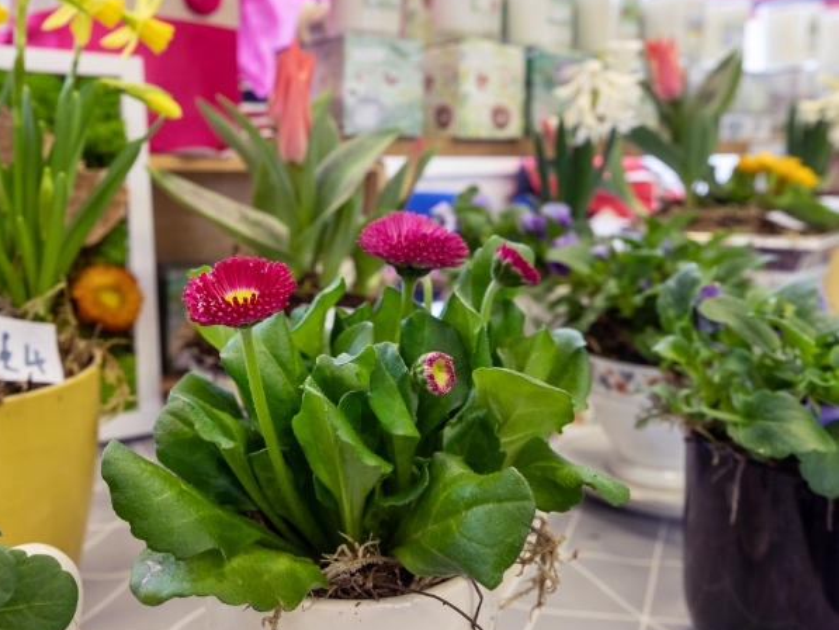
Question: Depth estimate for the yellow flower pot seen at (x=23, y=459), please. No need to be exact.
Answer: Approx. 56 centimetres

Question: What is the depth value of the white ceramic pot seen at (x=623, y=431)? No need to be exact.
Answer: Approx. 73 centimetres

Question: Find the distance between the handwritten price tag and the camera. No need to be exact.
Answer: Approx. 57 centimetres

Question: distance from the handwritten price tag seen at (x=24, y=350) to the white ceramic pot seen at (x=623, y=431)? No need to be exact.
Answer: Approx. 42 centimetres

